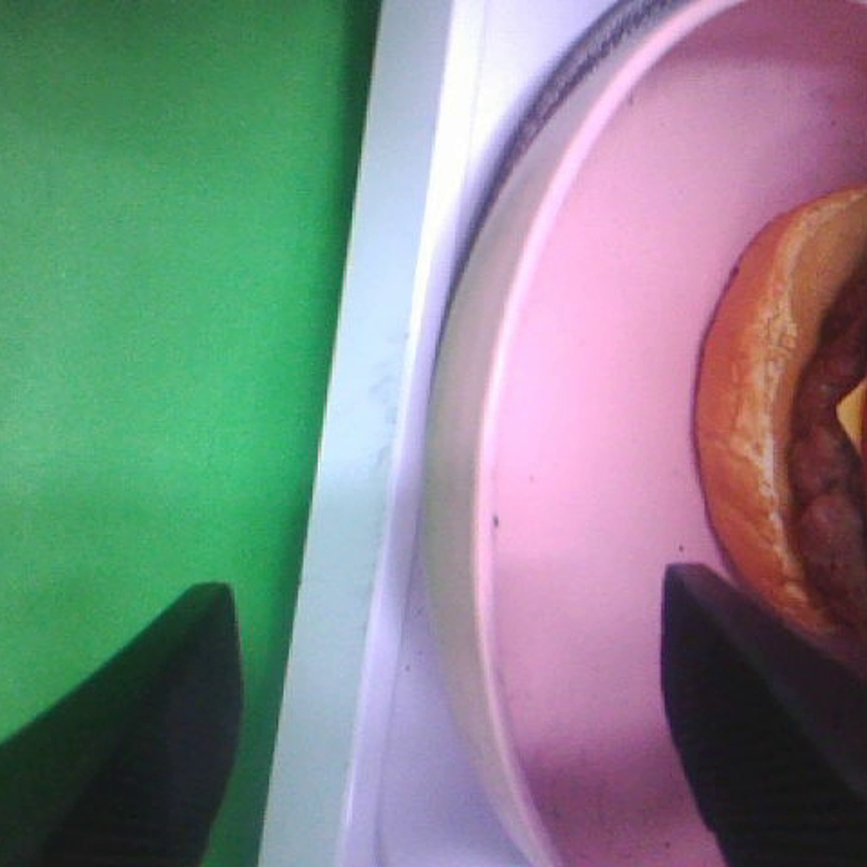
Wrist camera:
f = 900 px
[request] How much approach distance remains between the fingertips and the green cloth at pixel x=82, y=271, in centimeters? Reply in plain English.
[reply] The gripper's remaining advance to be level with the green cloth at pixel x=82, y=271 is 7.1 cm.
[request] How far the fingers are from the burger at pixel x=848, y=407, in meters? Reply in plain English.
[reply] Right now, the burger at pixel x=848, y=407 is 0.109 m from the gripper tips.
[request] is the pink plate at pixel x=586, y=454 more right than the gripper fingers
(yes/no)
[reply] yes
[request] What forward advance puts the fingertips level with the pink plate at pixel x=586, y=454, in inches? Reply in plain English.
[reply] Projected onto the approach axis, the distance from the fingertips to the pink plate at pixel x=586, y=454 comes to 3.2 in.
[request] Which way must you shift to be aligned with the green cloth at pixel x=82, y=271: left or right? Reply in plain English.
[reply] Measured against the claw, the green cloth at pixel x=82, y=271 lies left.
